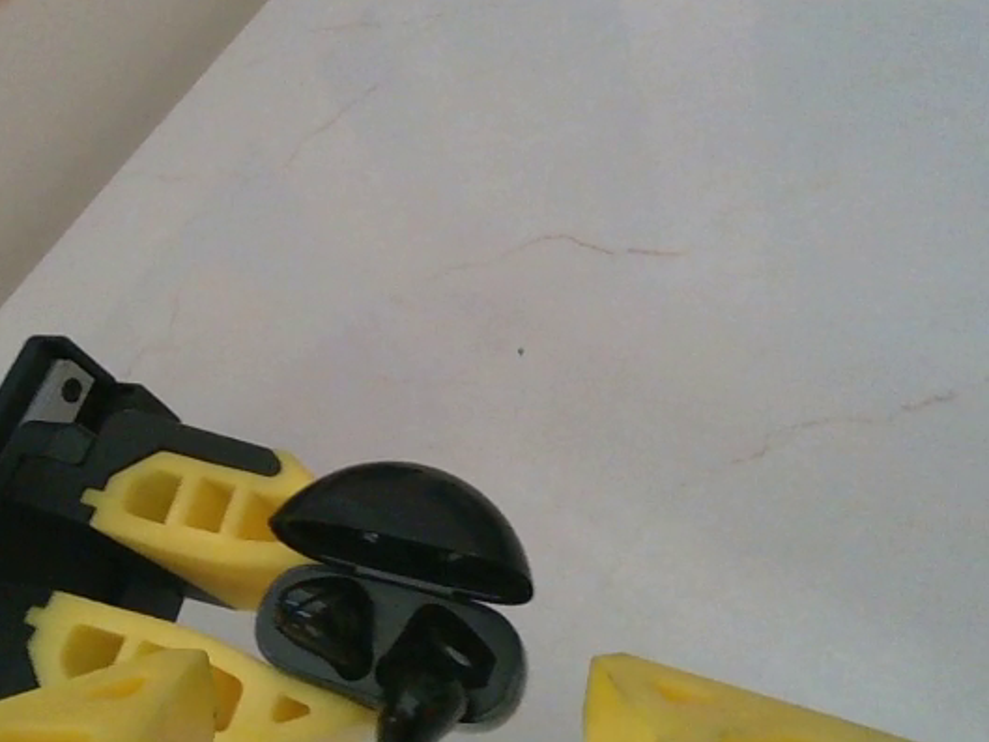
(1) How much lateral travel brings the tool tip in line with the case @ x=496, y=658? Use a full sentence.
Solution: The lateral offset of the case @ x=496, y=658 from the gripper fingertips is 1.6 centimeters to the right.
(2) My fingers vs the protruding earbud @ x=421, y=705: how far apart, left to right? Use a full sentence.
Solution: Compared with the fingertips, the protruding earbud @ x=421, y=705 sits off to the side by 0.4 centimeters to the right.
(3) Along the gripper's forward direction, how far do the fingertips have left to the protruding earbud @ x=421, y=705? Use a full sentence.
Solution: Measured along the approach axis, the fingertips are short of the protruding earbud @ x=421, y=705 by 1.3 centimeters.
(4) What is the up/down distance the TCP must travel in the tool frame to align with the protruding earbud @ x=421, y=705? Use a full sentence.
Solution: The up/down offset of the protruding earbud @ x=421, y=705 from the tool axis, in the gripper frame, is 1.8 centimeters down.
(5) Distance from the jaw tips to the case @ x=496, y=658 along the approach axis? Use a full sentence.
Solution: Ignoring sideways offset, the case @ x=496, y=658 is ahead of the fingertips along the gripper's pointing direction by 2.3 centimeters.
